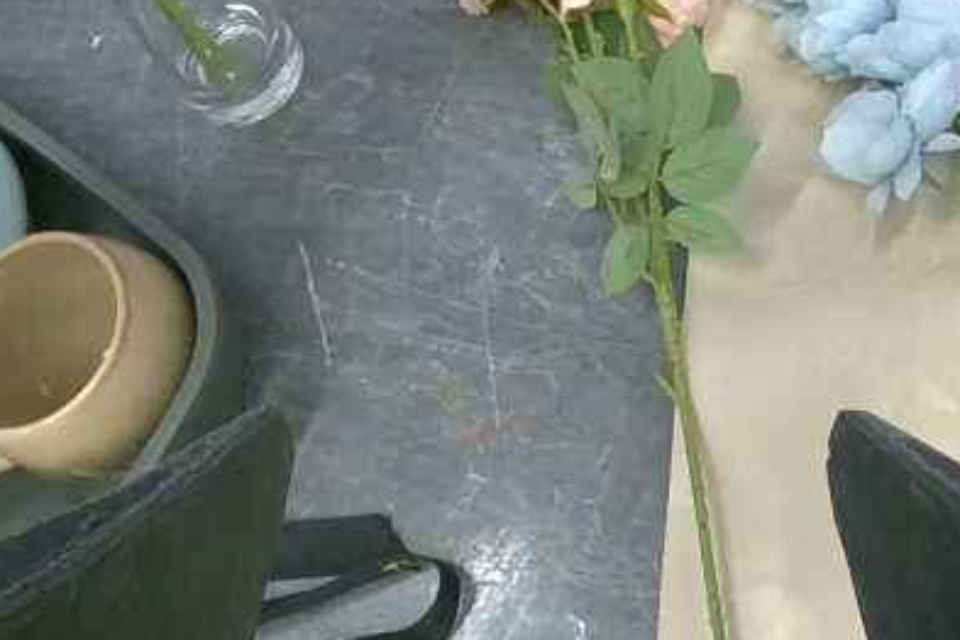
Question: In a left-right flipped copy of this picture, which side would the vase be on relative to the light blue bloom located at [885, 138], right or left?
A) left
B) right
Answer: B)

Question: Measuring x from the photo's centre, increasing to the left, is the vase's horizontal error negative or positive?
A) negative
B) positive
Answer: B)

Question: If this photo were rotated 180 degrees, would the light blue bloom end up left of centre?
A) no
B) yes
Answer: B)

